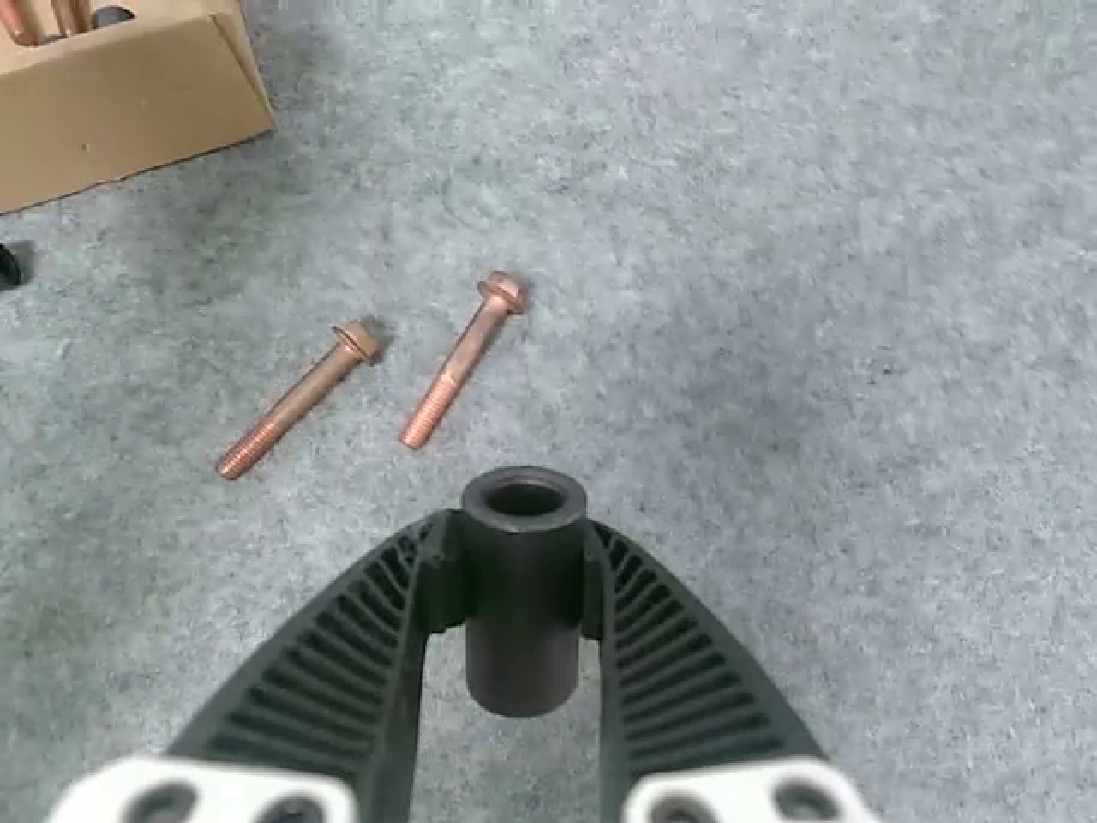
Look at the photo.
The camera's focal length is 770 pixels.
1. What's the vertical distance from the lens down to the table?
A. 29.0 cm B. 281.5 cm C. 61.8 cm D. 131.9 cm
A
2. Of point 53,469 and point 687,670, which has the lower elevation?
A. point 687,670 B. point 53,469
B
